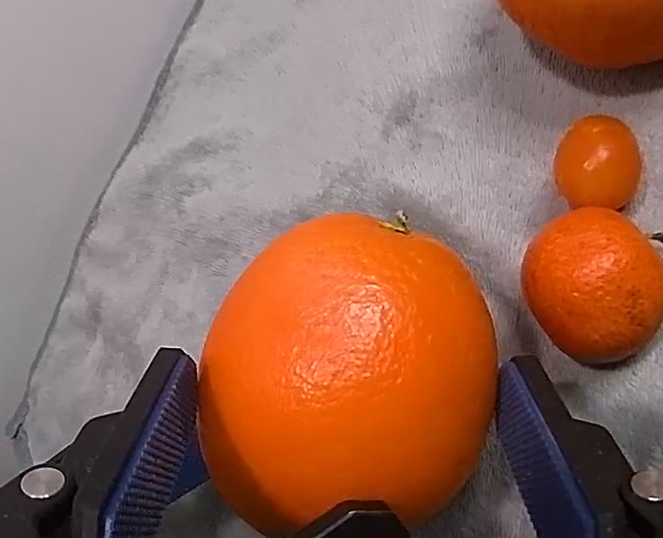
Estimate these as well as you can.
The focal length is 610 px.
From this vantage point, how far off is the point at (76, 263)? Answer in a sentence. The depth is 31.5 cm.
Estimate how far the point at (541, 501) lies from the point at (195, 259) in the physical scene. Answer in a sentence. It comes to 18.5 cm.
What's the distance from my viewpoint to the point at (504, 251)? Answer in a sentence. It's roughly 16.4 cm from the lens.
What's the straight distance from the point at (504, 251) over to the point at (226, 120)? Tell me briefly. About 14.7 cm, straight-line.
